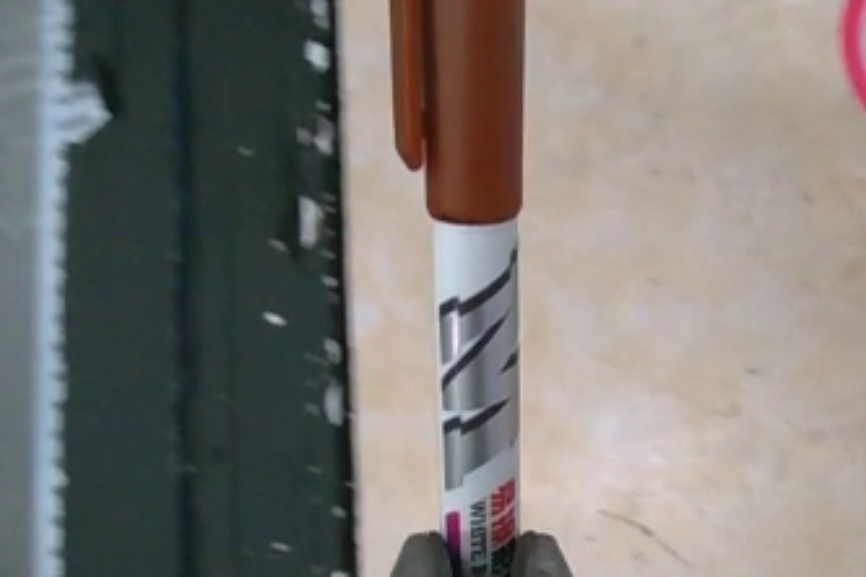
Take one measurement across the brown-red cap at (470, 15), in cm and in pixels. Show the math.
True size ≈ 1.4 cm
Endpoints: (391, 15), (524, 15)
Size in the image = 524 - 391 = 133 px
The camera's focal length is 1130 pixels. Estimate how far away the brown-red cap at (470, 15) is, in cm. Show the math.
Depth = focal length × true size / size in the image = 1130 × 1.4 / 133 = 11.9 cm
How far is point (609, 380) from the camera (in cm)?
34.1
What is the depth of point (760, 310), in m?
0.326
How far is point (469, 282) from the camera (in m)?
0.125
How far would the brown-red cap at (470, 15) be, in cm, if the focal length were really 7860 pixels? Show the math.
Depth = focal length × true size / size in the image = 7860 × 1.4 / 133 = 82.7 cm
